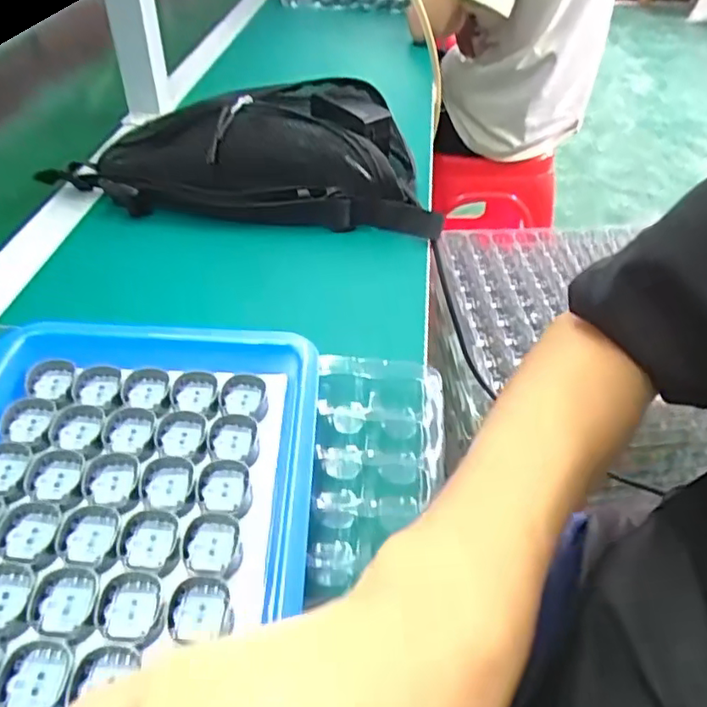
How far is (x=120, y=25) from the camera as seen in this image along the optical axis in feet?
2.087

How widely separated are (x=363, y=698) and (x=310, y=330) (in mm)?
448

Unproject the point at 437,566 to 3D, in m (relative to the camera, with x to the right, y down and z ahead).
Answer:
(0.028, 0.070, 0.201)

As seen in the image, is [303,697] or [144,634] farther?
[144,634]

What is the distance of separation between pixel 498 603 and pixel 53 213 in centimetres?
51.0

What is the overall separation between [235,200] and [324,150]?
89 mm

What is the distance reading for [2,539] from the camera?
10.48 inches

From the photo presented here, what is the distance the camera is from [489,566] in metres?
0.201

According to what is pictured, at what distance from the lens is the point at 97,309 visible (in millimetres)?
573

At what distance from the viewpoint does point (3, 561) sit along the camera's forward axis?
0.259 meters

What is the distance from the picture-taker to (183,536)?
0.893 ft

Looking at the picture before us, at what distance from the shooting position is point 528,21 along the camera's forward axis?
89.3 cm

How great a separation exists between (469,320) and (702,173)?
196.8cm

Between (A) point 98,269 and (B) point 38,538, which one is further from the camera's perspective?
(A) point 98,269

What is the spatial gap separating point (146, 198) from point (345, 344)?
0.729 ft

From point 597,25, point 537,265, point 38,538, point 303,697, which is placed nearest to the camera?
point 303,697

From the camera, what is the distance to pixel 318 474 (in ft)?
1.101

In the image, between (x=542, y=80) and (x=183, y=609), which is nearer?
(x=183, y=609)

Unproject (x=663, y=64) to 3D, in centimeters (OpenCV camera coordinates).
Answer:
(120.9, -112.6, 239.8)

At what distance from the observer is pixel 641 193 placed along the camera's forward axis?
2.035m

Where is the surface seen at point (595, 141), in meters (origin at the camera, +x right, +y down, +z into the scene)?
(0.807, -0.708, 2.049)

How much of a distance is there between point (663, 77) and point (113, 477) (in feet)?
8.832

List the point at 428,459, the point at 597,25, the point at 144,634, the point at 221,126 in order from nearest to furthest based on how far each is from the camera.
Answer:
the point at 144,634
the point at 428,459
the point at 221,126
the point at 597,25
